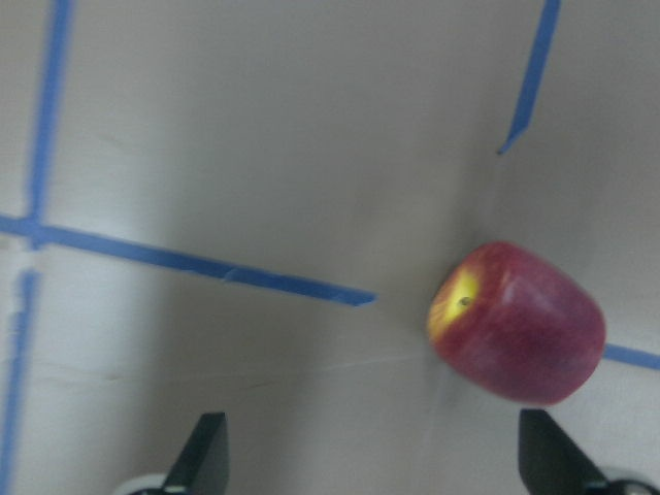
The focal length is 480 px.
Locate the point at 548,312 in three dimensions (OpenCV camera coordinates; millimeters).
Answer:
(118, 35, 262)

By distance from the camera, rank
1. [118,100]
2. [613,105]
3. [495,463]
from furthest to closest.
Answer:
[495,463]
[613,105]
[118,100]

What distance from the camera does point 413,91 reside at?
0.966 feet

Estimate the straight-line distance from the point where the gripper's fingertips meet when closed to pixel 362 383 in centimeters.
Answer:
16.8

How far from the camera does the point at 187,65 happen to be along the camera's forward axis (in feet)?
0.924

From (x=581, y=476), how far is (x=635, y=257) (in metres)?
0.267

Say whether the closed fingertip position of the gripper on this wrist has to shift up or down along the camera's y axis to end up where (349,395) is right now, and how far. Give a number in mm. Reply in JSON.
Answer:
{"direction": "down", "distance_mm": 42}

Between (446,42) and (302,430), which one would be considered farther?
(302,430)

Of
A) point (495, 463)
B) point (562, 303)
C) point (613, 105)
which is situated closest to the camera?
point (562, 303)

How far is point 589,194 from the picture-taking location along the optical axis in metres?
0.316

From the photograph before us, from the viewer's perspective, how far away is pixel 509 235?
1.036 ft

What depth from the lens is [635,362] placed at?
1.114 ft

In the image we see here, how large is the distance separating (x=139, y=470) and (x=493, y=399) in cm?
24.8

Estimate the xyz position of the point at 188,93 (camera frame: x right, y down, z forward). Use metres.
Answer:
(-0.086, -0.093, 0.284)

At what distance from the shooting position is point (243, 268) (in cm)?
30.4

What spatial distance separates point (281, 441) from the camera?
1.076 ft

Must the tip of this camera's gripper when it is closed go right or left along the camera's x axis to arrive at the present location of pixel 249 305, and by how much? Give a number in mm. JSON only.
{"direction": "left", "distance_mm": 66}

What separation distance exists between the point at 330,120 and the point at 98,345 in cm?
20.5

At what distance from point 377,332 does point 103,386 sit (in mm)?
182

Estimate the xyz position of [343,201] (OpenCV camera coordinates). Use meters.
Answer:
(0.007, -0.030, 0.303)

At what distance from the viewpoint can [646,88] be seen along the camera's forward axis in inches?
12.06

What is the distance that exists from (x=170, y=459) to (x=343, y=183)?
8.62 inches

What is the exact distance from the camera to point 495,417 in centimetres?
33.9

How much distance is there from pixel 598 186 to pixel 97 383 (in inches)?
13.86

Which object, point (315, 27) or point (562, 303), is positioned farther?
point (315, 27)

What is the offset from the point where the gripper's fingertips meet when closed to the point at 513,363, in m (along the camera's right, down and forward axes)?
(0.089, 0.007, 0.110)

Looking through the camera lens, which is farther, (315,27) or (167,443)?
(167,443)
